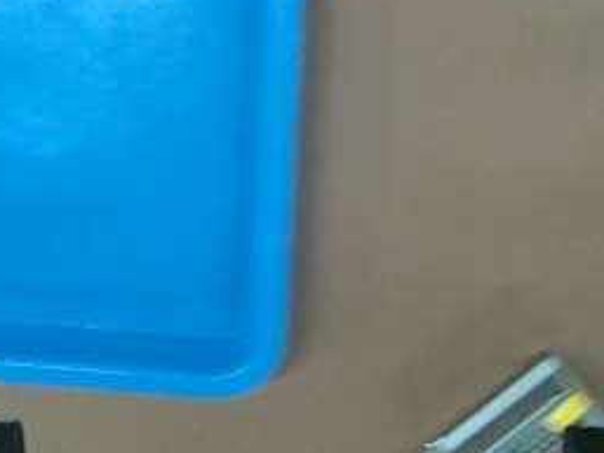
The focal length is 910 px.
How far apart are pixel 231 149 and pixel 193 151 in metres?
0.021

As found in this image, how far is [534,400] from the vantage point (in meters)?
0.501

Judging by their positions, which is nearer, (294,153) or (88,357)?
(294,153)

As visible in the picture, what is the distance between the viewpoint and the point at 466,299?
517mm

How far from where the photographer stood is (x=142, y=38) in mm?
488

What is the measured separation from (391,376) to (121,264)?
16.7cm

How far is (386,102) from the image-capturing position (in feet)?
1.602

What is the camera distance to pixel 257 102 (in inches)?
19.21

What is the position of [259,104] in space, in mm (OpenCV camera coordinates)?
(-22, -65, 481)

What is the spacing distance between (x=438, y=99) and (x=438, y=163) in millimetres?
35

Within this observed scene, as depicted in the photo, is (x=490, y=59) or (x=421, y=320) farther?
(x=421, y=320)

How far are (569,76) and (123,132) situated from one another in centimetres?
24.5

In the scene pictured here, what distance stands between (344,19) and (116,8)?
122 millimetres

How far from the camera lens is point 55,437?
1.836 ft

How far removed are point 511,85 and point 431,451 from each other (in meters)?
0.215

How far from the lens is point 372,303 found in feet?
1.711

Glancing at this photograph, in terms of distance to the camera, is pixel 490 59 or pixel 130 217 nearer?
pixel 490 59

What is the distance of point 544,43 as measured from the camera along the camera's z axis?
1.553 ft

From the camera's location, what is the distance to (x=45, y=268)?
0.529 meters

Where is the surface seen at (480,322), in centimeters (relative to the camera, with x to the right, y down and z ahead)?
(10.1, 5.4, 52.0)

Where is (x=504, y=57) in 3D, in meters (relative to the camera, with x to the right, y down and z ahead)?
(0.108, -0.091, 0.477)
